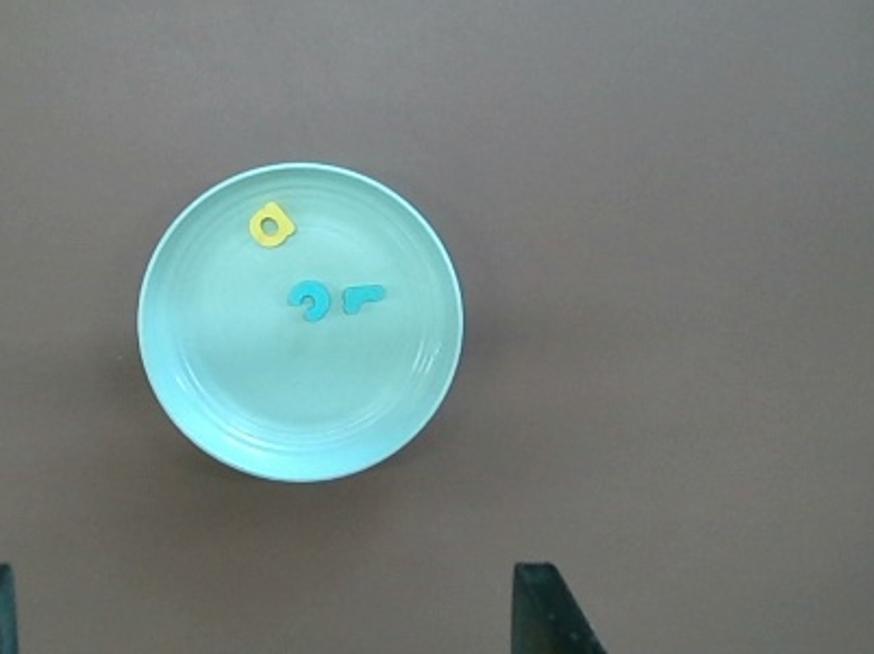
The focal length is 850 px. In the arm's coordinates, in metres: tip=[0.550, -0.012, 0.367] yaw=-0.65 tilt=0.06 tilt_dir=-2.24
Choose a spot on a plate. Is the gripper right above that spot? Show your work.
Plate: at (301, 298)
Going straight down, the gripper lands at: (304, 278)
Error right in the picture: about -0.002 m
Error up in the picture: about -0.012 m
Picture right, in the arm's axes = (cos(yaw), sin(yaw)) = (cos(-0.65), sin(-0.65)) = (0.796, -0.605)
Picture up, in the arm's axes = (-sin(yaw), cos(yaw)) = (0.605, 0.796)
Move = error right * picture right + error up * picture up = -0.002 * (0.796, -0.605) + (-0.012) * (0.605, 0.796) = (-0.009, -0.008) m
New position = tip + move = (0.550, -0.012) + (-0.009, -0.008) = (0.541, -0.020) m
Length of the move = sqrt((-0.009)^2 + (-0.008)^2) = 0.012 m
Lined up (within 0.02 m)? 0.012 < 0.02, so yes
